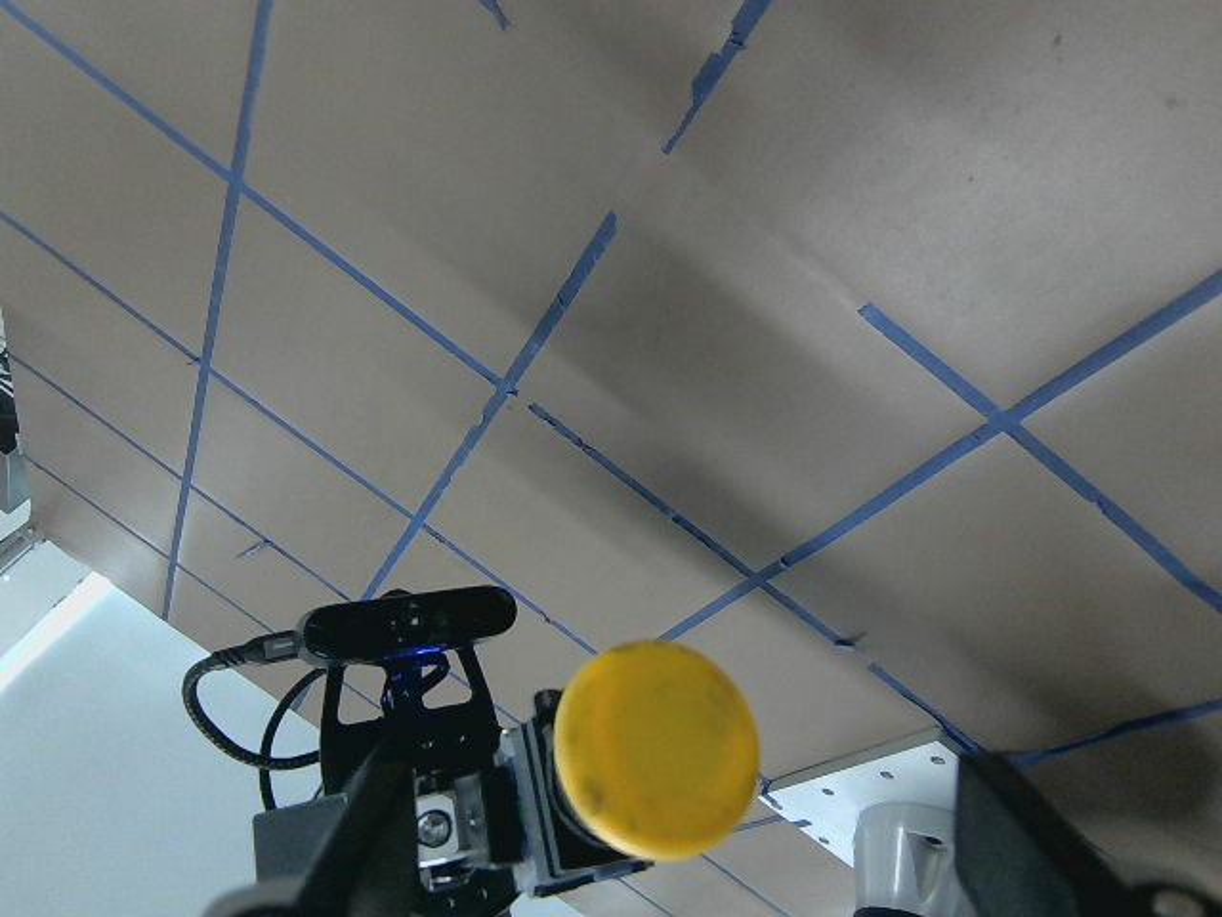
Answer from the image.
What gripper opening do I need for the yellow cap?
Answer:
3.8 cm.
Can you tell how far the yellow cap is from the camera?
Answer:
16.5 cm.
